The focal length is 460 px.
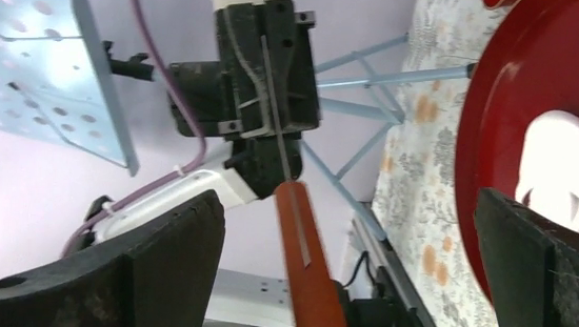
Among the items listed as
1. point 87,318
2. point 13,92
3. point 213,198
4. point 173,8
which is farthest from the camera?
point 173,8

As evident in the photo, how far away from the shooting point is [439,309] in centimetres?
54.7

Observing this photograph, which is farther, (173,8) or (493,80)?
(173,8)

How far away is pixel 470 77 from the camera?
48.8 centimetres

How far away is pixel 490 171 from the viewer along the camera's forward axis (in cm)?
45.5

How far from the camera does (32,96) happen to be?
696 millimetres

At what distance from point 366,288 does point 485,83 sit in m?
0.473

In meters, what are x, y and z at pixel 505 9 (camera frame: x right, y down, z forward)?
(0.231, -0.164, 0.452)

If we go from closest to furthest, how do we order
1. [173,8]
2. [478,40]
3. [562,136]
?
[562,136] < [478,40] < [173,8]

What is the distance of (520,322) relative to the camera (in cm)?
10.4

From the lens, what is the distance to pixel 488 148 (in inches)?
18.11

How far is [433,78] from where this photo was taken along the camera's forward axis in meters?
0.579

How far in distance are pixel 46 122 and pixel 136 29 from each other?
0.203 meters

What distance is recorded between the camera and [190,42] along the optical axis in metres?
0.808

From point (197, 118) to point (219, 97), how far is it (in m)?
0.030

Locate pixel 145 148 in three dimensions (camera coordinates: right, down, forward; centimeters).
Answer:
(-25.5, -2.8, 86.3)

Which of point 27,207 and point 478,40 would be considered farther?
point 27,207

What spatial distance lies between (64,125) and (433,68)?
0.559 metres

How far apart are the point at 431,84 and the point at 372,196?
0.361m

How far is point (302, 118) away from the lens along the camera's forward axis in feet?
1.139

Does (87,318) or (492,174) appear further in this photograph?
(492,174)

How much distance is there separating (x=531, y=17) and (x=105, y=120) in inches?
21.98

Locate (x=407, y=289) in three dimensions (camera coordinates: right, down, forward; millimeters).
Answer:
(174, 185, 658)
